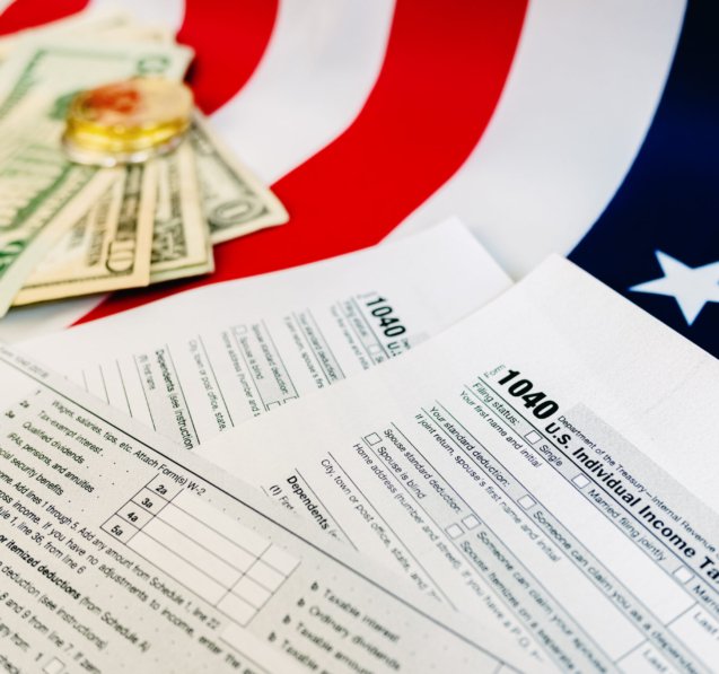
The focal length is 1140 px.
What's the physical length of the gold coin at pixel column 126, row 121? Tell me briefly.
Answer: 4 centimetres, roughly.
